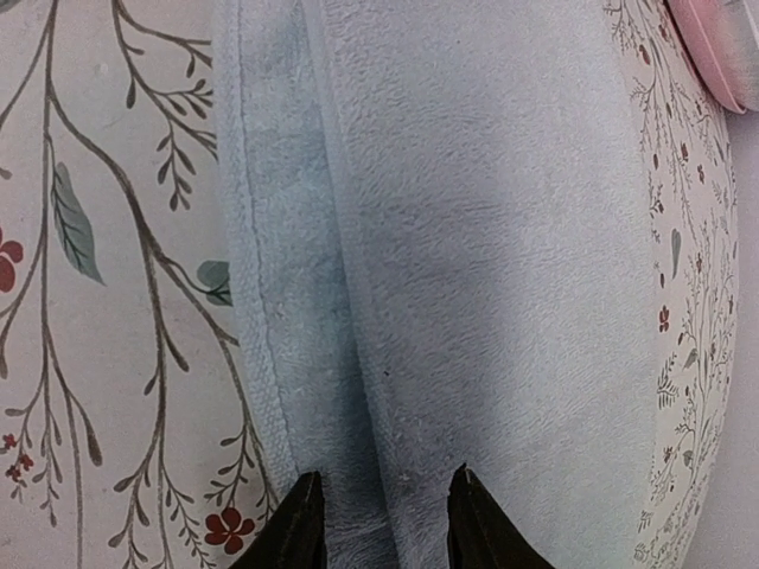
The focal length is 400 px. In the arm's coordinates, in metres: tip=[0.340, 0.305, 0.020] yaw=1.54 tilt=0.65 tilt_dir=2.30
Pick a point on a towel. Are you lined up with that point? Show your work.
Towel: at (433, 178)
Going straight down, the gripper lands at: (366, 470)
Offset right in the image ~ 0.023 m
Offset up in the image ~ 0.082 m
Image right, in the arm's axes = (cos(yaw), sin(yaw)) = (cos(1.54), sin(1.54)) = (0.031, 1.000)
Image up, in the arm's axes = (-sin(yaw), cos(yaw)) = (-1.000, 0.031)
Move = offset right * image right + offset up * image up = 0.023 * (0.031, 1.000) + 0.082 * (-1.000, 0.031) = (-0.081, 0.026) m
Goal = tip + move = (0.340, 0.305) + (-0.081, 0.026) = (0.259, 0.331) m
Distance to move = sqrt((-0.081)**2 + 0.026**2) = 0.085 m
Lined up (within 0.02 m)? 0.085 >= 0.02, so no
